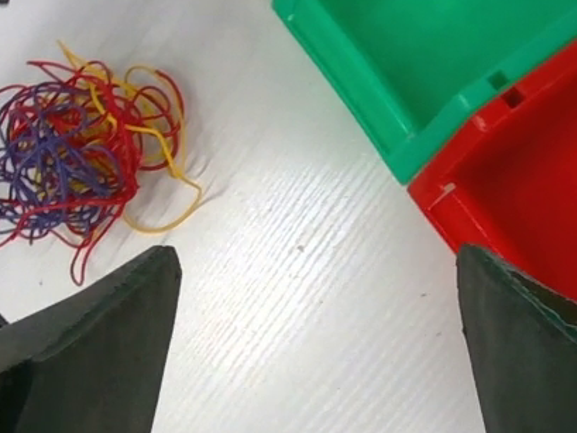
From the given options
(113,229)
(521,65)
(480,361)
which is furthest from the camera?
(113,229)

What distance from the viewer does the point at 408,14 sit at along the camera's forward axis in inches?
12.73

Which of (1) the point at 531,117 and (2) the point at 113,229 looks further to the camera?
(2) the point at 113,229

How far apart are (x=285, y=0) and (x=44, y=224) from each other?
17.5cm

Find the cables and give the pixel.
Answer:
[71,148]

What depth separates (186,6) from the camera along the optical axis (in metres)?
0.369

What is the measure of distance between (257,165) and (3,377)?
276 millimetres

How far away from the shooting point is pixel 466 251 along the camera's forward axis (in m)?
0.141

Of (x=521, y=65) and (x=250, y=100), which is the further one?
(x=250, y=100)

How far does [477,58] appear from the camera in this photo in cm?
31.0

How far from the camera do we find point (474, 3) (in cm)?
31.3

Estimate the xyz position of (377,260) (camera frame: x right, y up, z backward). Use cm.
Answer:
(4.7, -2.3, -32.1)

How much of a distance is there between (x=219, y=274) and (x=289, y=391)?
75 millimetres

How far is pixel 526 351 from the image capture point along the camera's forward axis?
99 millimetres

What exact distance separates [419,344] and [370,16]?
0.584 feet

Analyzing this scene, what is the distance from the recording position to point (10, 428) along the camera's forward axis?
0.073 m

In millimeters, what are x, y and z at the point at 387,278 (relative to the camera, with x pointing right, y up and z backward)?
(52, -32, -318)

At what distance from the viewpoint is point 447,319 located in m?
0.307
